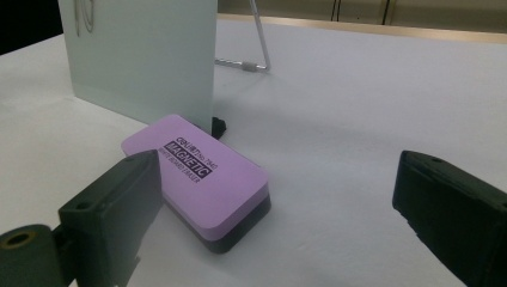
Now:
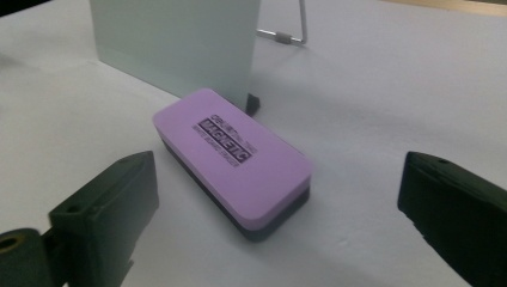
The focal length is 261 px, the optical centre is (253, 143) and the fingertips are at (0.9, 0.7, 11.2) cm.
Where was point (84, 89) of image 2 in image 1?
[58, 123]
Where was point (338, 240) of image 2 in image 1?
[298, 245]
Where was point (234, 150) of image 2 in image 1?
[196, 167]
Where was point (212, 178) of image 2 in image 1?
[174, 194]
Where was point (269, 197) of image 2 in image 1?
[227, 207]
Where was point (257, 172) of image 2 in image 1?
[216, 186]
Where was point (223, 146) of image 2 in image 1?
[185, 164]
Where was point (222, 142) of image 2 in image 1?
[185, 161]
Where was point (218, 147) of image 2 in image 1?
[181, 166]
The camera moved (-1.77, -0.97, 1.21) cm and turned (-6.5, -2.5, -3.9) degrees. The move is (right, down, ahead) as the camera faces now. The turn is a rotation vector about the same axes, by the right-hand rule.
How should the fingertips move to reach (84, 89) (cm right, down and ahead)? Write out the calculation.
Match in image 1: (58, 123)
Lens distortion: small
Without the rotation = (58, 123) rotated by (6.5, 2.5, 3.9) degrees = (75, 81)
Parallax in x = 75 - 84 = -9 px, too small to triangulate
Estimated depth ≈ 26.2 cm
Right of the camera ≈ -17.1 cm
Down from the camera ≈ -5.5 cm
Offset = (right, down, depth) - fingertips = (-17.1, -5.5, 26.2) - (0.9, 0.7, 11.2) = (-18.0, -6.2, 15.0) cm
Would the fingertips close on that exact spot? no
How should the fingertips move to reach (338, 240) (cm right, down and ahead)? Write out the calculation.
Match in image 1: (298, 245)
Lens distortion: small
Without the rotation = (298, 245) rotated by (6.5, 2.5, 3.9) degrees = (302, 216)
Parallax in x = 302 - 338 = -36 px
Pixels from centre = 302 - 253 = 49 px
Depth = (focal length × move right - pixels from centre × move ahead) / parallax = (261 × (-1.77) - 49 × 1.21) / (-36) = (-461.97 - 59.29) / (-36) = -521.26 / (-36) = 14.5 cm
Right of the camera = (x - centre x) × depth / focal length = (338 - 253) × 14.5 / 261 = 4.7 cm
Down from the camera = (y - centre y) × depth / focal length = (240 - 143) × 14.5 / 261 = 5.4 cm
Offset = (right, down, depth) - fingertips = (4.7, 5.4, 14.5) - (0.9, 0.7, 11.2) = (3.8, 4.7, 3.3) cm
Would the fingertips close on that exact spot? no
